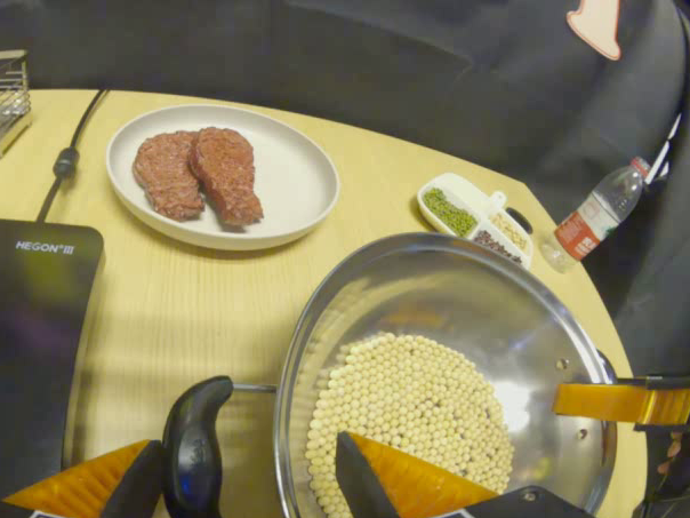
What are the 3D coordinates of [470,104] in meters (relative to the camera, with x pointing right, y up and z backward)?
(0.252, 0.319, -0.602)

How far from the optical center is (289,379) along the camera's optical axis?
0.140 m

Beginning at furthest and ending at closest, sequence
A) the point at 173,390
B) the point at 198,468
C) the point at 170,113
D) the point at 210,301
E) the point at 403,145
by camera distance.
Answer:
the point at 403,145 > the point at 170,113 > the point at 210,301 > the point at 173,390 > the point at 198,468

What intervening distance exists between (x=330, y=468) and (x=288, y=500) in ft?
0.285

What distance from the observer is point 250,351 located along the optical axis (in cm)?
22.9

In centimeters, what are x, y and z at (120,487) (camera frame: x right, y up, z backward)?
(-6.6, -8.6, -7.9)

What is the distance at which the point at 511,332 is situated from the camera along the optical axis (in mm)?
294

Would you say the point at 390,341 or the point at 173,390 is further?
the point at 390,341

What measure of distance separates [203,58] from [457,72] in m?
0.418

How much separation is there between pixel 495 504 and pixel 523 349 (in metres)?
0.239

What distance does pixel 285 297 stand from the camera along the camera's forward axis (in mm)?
273

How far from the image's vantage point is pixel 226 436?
0.179m

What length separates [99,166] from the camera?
0.285m

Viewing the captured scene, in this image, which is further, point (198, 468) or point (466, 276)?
point (466, 276)

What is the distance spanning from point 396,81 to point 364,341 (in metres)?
0.493

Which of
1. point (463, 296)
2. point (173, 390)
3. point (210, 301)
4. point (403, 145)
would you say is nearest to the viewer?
point (173, 390)

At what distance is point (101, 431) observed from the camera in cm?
14.6

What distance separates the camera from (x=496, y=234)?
1.490 feet

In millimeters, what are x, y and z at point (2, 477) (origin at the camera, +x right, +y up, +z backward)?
(-130, -105, -71)

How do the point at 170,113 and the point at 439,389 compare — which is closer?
the point at 439,389

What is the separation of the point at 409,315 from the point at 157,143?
0.296 meters

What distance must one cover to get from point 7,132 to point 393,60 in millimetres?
547

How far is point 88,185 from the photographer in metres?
0.263
